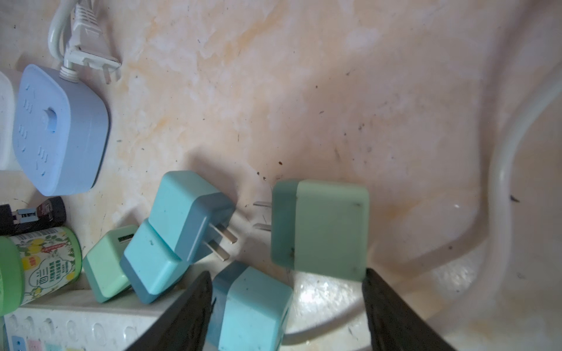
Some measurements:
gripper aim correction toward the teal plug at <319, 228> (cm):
right by 1.7, up by 2.5
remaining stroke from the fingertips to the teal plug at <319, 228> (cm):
0.8
